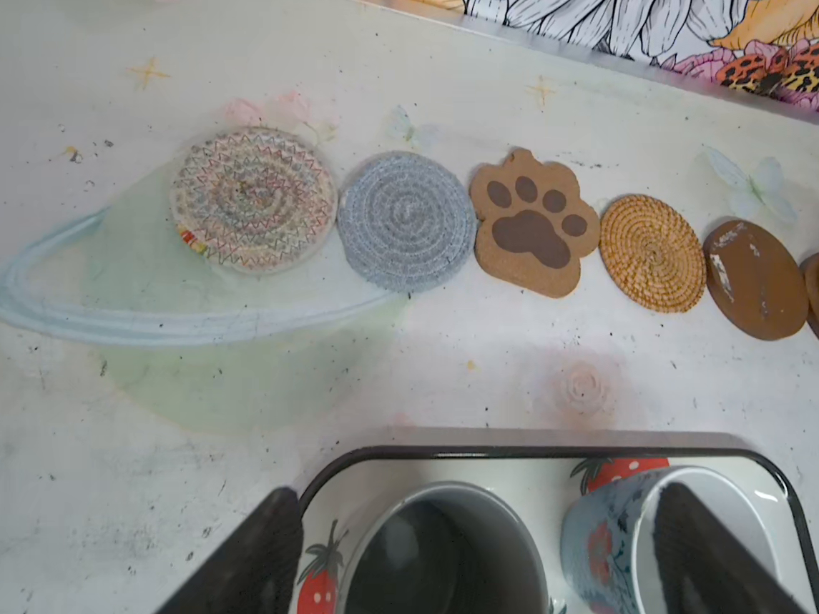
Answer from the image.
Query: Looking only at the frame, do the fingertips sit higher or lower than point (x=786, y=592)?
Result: higher
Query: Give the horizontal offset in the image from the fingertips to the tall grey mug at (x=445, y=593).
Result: 18 mm to the left
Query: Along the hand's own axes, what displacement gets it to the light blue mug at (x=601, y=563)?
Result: 59 mm to the right, then 146 mm down, then 81 mm forward
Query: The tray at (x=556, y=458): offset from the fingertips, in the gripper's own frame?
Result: 52 mm to the right, then 172 mm down, then 160 mm forward
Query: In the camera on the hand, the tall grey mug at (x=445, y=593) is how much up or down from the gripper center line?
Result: 198 mm down
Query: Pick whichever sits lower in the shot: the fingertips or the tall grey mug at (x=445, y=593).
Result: the tall grey mug at (x=445, y=593)
